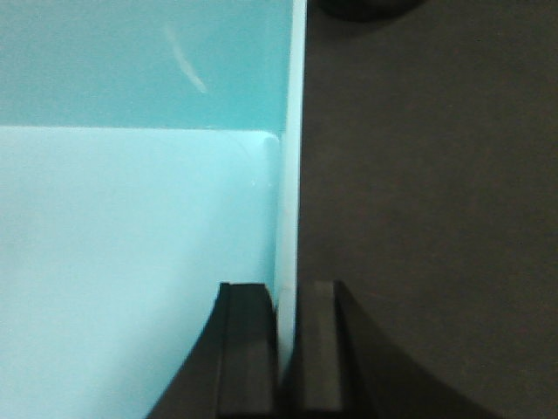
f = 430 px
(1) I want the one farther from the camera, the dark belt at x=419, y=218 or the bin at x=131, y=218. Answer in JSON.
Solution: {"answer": "dark belt"}
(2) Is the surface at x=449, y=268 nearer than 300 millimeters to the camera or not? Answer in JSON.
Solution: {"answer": false}
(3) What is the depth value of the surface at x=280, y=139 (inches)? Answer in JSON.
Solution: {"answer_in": 9.7}
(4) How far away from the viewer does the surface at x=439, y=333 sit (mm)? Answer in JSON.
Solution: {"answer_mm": 417}
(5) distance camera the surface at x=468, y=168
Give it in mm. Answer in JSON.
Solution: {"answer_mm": 537}
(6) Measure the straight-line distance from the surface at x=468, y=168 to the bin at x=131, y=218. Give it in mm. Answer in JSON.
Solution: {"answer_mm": 442}
